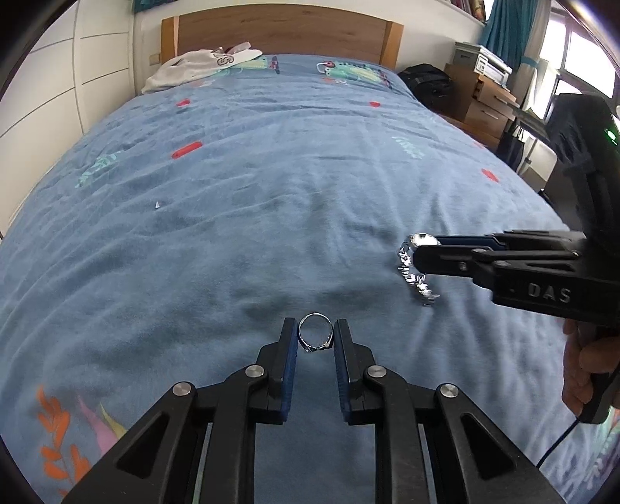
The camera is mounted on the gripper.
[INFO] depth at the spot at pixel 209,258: 15.9 cm.
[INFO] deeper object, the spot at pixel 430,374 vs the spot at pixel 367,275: The spot at pixel 367,275.
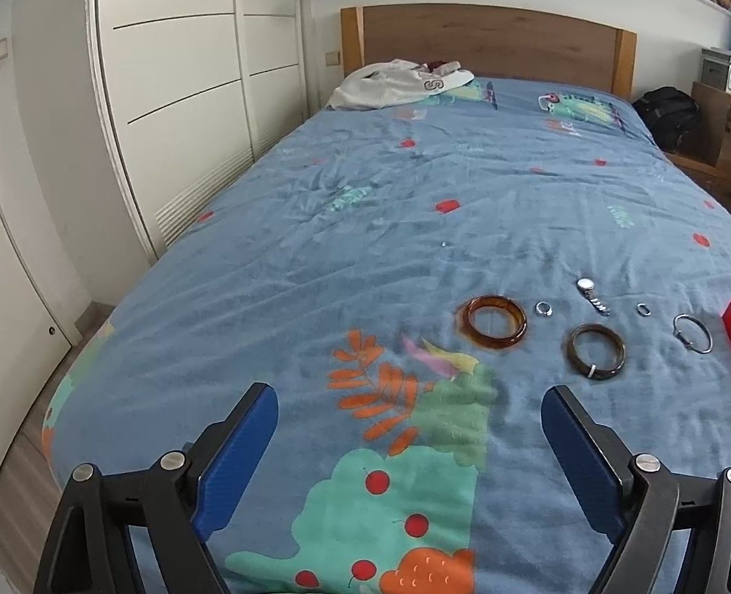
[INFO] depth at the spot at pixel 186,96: 94.7 cm.
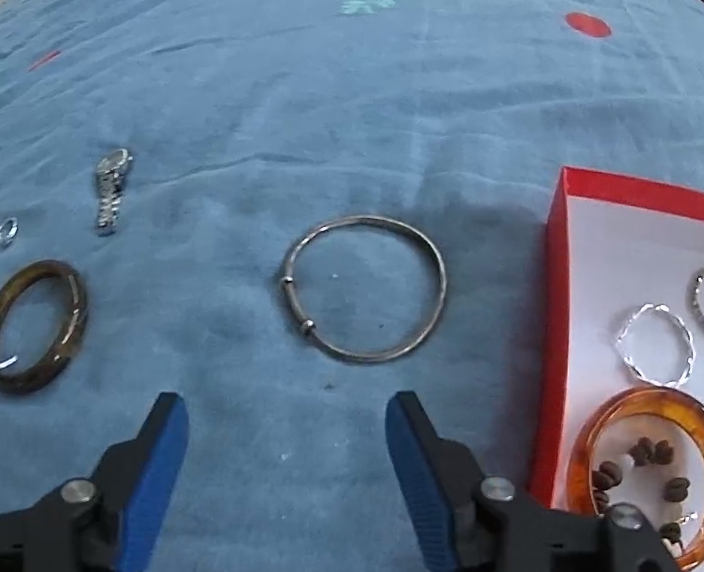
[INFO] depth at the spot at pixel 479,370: 16.7 cm.
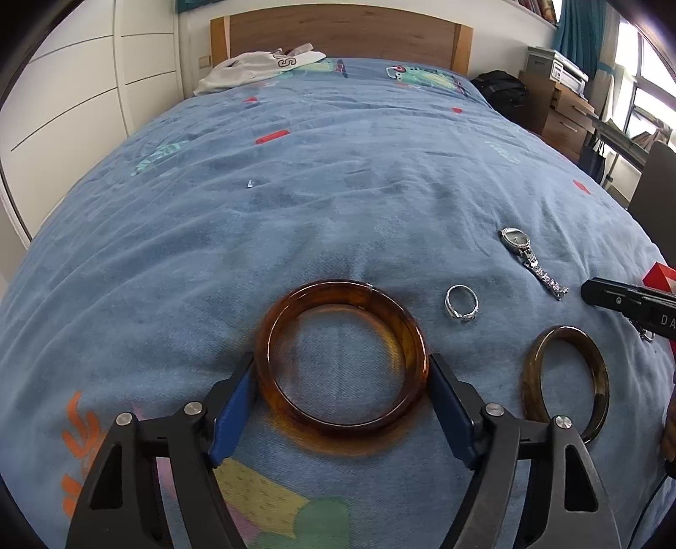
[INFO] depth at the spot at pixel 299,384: 10.1 cm.
